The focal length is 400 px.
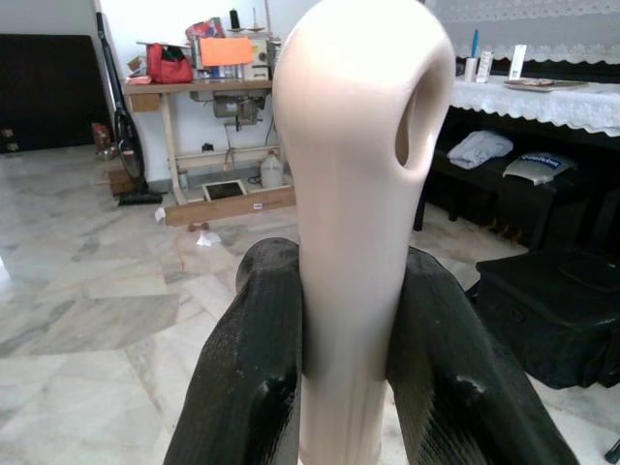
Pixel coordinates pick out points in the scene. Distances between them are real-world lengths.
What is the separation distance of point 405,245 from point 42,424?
1.305 m

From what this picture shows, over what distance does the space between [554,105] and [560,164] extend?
0.690ft

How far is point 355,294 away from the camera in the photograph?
70 mm

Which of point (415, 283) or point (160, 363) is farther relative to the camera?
point (160, 363)

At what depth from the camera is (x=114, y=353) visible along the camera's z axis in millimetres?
1241

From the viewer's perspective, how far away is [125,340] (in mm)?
1289

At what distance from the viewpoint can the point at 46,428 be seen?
3.356 ft

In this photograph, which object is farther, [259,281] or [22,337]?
[22,337]

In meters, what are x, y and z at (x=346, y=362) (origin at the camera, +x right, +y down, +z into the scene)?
(0.007, 0.027, 0.079)

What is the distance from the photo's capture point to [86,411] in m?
1.061

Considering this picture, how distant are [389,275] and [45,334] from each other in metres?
1.586

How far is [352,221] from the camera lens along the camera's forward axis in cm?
6.4

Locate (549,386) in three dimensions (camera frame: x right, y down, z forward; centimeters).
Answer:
(65.4, 43.4, 109.1)

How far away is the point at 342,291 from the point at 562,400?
1.277m

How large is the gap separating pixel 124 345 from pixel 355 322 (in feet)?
4.575

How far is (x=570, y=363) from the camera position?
1.052 meters

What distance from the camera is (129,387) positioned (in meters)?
1.122

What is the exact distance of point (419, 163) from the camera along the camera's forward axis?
7.4 cm

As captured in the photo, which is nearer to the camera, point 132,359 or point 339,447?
point 339,447

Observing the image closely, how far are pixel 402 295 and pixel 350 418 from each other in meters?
0.035

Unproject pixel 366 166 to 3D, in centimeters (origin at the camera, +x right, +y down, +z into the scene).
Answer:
(0.8, -1.0, 6.1)

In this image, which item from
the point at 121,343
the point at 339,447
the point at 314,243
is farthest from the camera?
the point at 121,343

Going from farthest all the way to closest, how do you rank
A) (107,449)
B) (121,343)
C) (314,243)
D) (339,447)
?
1. (121,343)
2. (107,449)
3. (339,447)
4. (314,243)
